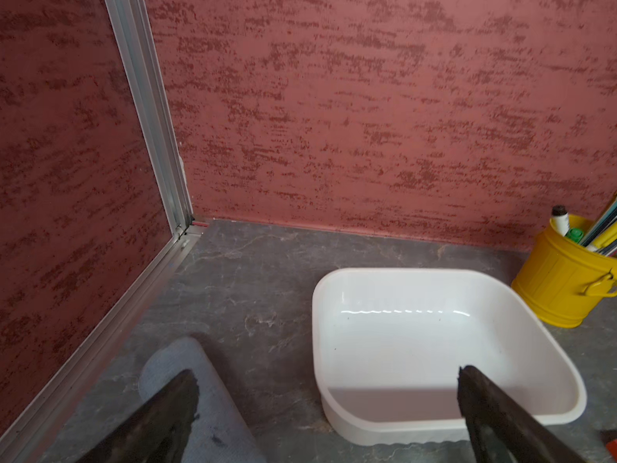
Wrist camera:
Prompt: Is the spot at (192, 56) nearer the camera than the spot at (264, 392) is?
Response: no

Prompt: For the spot at (343, 109) and the spot at (202, 351), whose distance to the camera is larger?
Response: the spot at (343, 109)

Prompt: How far is the spot at (425, 187) from where the picture was taken?
Response: around 44.4 centimetres

Prompt: Which one is more distant from the lens: the spot at (394, 296) or the spot at (349, 234)?
Response: the spot at (349, 234)

Prompt: The spot at (394, 296) from the spot at (264, 392), distance?
Response: around 18.4 centimetres

